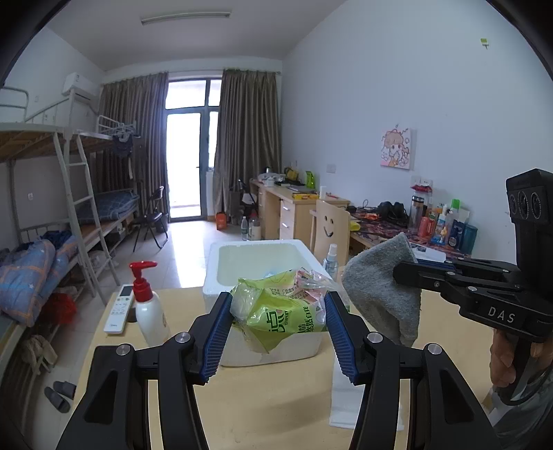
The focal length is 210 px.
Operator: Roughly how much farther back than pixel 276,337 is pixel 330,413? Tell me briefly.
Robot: About 0.4 ft further away.
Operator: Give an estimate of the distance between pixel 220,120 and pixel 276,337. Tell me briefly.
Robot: Straight line: 12.2 ft.
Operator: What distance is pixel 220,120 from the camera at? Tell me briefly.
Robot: Approximately 10.0 ft.
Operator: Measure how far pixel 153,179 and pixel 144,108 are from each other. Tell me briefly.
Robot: Roughly 4.2 ft.
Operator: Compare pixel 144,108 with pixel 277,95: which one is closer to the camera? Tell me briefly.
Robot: Should be pixel 144,108.
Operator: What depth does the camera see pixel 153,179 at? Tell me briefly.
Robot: Estimated at 9.9 ft.
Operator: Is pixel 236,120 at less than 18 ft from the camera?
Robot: yes
